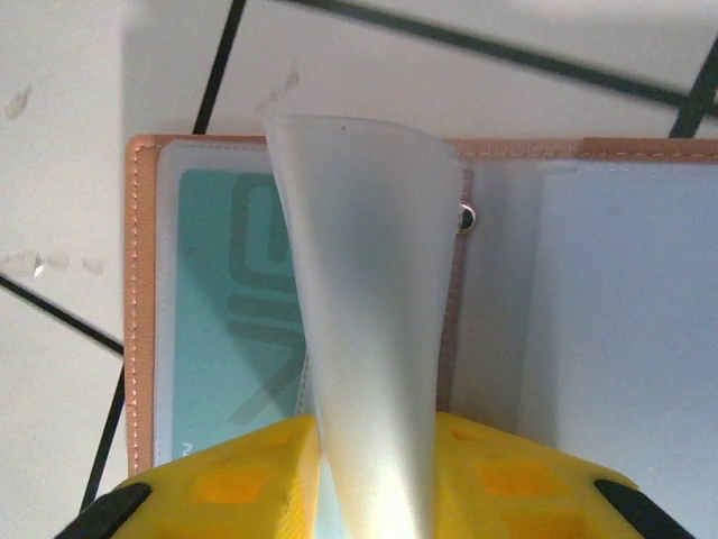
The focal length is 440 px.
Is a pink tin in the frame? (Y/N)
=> N
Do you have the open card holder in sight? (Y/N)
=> Y
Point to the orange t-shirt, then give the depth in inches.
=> This photo doesn't show any orange t-shirt.
